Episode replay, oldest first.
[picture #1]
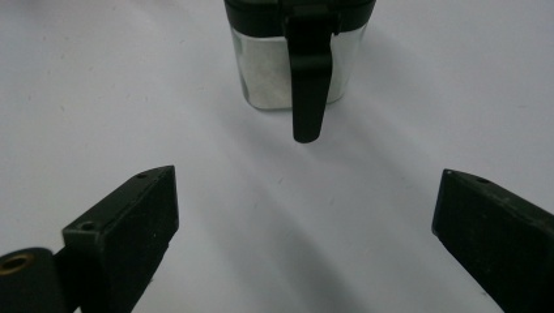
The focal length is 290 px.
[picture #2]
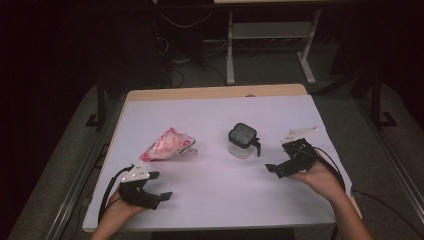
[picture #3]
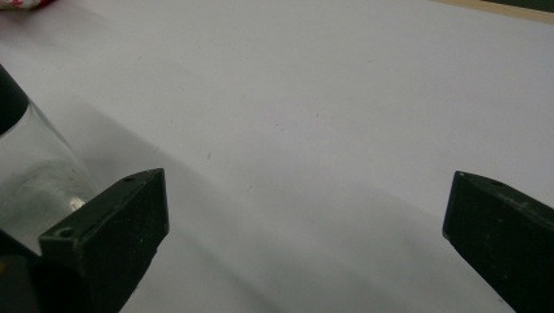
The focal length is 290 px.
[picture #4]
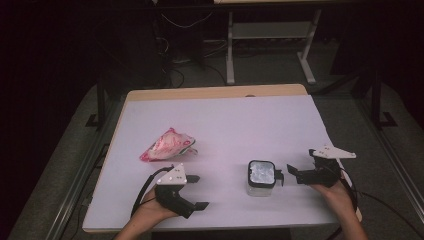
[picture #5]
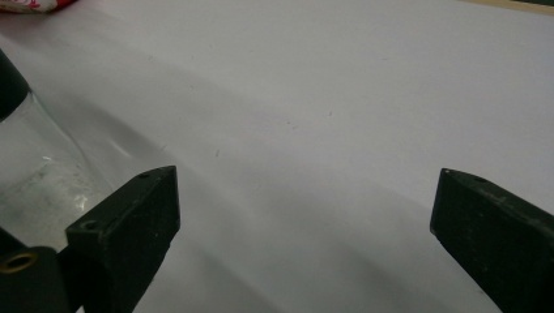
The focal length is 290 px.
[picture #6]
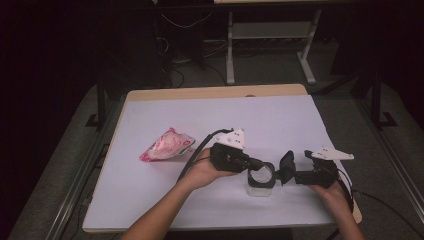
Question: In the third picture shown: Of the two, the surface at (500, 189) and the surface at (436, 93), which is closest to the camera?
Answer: The surface at (500, 189).

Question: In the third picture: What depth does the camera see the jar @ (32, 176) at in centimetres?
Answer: 16 centimetres.

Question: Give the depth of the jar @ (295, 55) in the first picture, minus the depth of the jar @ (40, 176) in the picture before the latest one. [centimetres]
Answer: -4 centimetres.

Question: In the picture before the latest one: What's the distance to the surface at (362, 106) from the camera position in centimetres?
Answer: 19 centimetres.

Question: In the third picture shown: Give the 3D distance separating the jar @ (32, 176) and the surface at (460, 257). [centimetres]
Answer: 23 centimetres.

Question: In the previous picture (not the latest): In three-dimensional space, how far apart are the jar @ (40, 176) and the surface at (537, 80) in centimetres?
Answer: 32 centimetres.

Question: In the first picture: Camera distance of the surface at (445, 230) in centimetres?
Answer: 9 centimetres.

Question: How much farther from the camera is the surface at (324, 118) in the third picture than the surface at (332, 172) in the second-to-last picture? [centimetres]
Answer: 4 centimetres.

